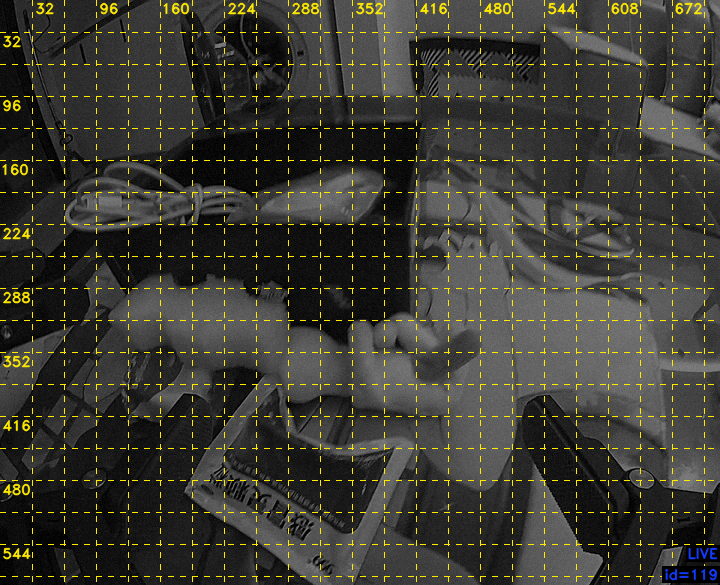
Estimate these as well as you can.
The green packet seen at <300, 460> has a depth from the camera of 13cm.
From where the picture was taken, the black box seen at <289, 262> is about 16cm away.
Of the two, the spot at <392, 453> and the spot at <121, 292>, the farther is the spot at <121, 292>.
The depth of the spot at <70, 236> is 35cm.
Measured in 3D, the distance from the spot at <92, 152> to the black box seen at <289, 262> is 236cm.
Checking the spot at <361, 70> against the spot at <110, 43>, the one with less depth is the spot at <361, 70>.
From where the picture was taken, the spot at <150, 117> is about 145cm away.
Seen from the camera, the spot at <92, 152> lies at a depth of 172cm.
